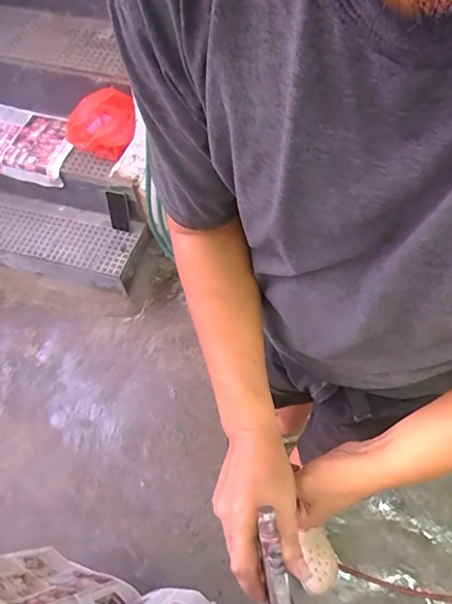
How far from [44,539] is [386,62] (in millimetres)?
1495

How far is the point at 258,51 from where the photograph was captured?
233mm

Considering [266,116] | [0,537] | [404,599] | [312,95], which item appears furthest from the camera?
[0,537]

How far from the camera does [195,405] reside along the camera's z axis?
139.1 centimetres

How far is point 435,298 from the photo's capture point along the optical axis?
0.295 meters

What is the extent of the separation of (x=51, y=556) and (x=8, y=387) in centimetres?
78.0

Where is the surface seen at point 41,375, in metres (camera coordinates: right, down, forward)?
(-0.709, 0.284, 1.574)

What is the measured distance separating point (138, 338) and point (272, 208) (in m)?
1.368

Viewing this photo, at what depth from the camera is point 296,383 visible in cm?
60.6

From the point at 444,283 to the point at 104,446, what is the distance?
132.6cm

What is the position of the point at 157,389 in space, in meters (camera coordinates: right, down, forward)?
(-0.246, 0.313, 1.476)

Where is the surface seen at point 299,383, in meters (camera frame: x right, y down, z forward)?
(0.109, 0.120, 0.603)

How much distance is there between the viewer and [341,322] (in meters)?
0.371

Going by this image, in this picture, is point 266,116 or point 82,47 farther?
point 82,47

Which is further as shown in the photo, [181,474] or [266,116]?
[181,474]

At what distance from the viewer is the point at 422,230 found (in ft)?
0.827

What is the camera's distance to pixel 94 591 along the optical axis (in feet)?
2.775

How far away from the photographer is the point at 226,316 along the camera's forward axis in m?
0.438

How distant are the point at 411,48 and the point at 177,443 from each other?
1.304 meters

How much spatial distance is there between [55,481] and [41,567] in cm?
50.4

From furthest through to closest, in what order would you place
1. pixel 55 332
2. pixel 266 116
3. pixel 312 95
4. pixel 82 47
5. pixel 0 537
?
pixel 55 332 > pixel 82 47 > pixel 0 537 > pixel 266 116 > pixel 312 95

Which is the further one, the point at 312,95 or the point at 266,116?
the point at 266,116

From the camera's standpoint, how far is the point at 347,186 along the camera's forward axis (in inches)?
10.52
